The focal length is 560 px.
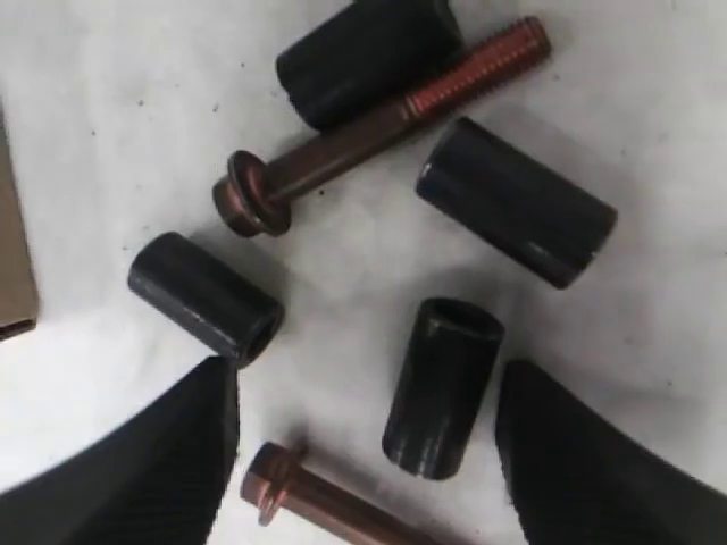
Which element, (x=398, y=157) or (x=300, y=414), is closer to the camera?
(x=398, y=157)

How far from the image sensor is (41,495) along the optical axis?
0.219 ft

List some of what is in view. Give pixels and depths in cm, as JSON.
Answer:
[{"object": "sleeve", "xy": [441, 385], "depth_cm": 11.3}, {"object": "copper-coloured bolt", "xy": [387, 120], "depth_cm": 11.3}]

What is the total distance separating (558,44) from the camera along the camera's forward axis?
113 mm

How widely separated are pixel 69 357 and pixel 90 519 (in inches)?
5.17

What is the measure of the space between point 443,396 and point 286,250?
0.055 m

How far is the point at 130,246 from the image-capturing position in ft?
0.527

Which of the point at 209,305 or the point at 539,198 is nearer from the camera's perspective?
the point at 539,198

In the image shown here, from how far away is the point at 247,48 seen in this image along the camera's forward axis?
0.137 metres

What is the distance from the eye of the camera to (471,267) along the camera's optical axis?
127 mm

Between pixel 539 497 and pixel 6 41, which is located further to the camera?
pixel 6 41

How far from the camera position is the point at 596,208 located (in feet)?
0.337

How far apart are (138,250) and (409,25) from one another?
0.101 metres

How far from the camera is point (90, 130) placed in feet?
0.518

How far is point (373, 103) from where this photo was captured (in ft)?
0.374

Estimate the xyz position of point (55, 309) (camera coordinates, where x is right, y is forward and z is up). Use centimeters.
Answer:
(-9.6, 17.5, -1.9)

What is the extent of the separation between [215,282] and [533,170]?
7.5cm

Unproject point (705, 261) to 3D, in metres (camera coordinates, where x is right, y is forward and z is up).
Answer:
(0.067, 0.111, -0.003)
